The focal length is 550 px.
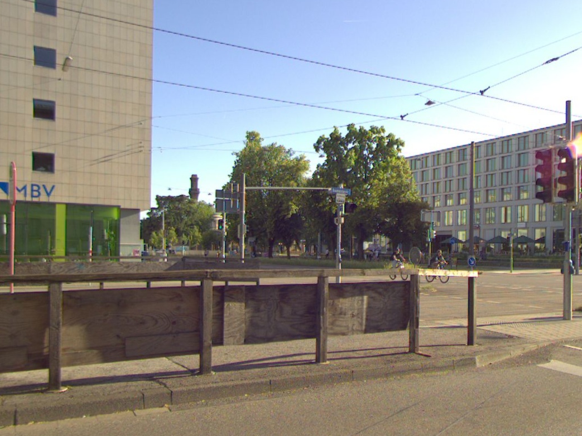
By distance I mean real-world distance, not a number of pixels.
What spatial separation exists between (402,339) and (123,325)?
4049mm

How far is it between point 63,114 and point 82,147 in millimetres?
2312

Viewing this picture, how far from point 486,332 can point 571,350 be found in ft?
4.79

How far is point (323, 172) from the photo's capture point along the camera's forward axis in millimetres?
67035

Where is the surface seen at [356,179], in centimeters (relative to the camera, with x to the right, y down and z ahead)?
(795, -435, 6571)

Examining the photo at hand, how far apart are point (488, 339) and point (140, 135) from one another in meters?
35.3

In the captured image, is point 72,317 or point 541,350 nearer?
point 72,317

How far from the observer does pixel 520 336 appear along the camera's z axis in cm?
850

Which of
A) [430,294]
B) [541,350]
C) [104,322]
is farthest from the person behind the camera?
[430,294]

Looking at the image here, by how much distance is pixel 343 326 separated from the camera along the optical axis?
6660 mm

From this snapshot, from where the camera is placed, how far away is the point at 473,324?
32.2ft

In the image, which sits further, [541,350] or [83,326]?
[541,350]

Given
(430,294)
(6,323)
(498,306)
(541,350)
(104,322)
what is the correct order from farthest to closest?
(430,294)
(498,306)
(541,350)
(104,322)
(6,323)

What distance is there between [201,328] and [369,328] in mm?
2225

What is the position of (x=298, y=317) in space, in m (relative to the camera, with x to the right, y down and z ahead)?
(0.09, 1.12, 6.38)

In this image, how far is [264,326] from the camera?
20.1ft

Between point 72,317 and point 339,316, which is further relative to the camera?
point 339,316

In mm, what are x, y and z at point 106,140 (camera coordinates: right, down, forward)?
(-12588, -5102, 38719)

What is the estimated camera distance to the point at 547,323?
10.0m

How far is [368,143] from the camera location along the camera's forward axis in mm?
66001

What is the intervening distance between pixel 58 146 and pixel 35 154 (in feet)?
15.2

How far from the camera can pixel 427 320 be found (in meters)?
10.5

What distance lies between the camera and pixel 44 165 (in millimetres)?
38800
